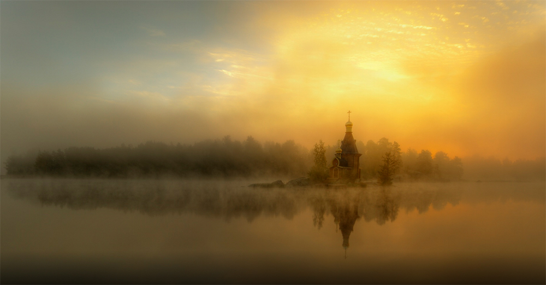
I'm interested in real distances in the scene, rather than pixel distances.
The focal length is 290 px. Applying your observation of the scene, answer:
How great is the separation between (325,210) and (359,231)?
6284 millimetres

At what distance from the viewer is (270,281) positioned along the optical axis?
906 cm

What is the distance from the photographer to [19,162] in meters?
70.2

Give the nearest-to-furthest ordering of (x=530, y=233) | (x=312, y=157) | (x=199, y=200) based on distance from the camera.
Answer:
(x=530, y=233) < (x=199, y=200) < (x=312, y=157)

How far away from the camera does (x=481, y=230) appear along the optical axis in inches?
623

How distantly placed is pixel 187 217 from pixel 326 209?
31.9 feet

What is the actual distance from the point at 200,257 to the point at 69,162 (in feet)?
265

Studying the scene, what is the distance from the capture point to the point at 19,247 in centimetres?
1238

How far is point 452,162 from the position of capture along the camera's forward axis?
262ft

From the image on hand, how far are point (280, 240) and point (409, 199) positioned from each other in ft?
68.8

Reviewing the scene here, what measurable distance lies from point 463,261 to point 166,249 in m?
11.6

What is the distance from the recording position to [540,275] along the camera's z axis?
9.58 m

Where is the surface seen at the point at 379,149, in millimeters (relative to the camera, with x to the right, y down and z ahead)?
(25477, 1703, 69562)

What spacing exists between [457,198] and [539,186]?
51.0 m

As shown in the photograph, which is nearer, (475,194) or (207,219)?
(207,219)

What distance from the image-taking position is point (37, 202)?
27.8 metres

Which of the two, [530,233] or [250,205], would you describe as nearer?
[530,233]

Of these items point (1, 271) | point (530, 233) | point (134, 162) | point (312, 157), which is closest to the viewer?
point (1, 271)

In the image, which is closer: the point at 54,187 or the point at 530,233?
the point at 530,233

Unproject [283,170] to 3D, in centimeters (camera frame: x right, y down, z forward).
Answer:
(254, 664, 6912)

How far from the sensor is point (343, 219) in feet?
57.7

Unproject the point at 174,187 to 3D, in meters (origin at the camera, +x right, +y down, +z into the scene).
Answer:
(-16.65, 7.60, 49.25)

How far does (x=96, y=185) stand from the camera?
172 feet
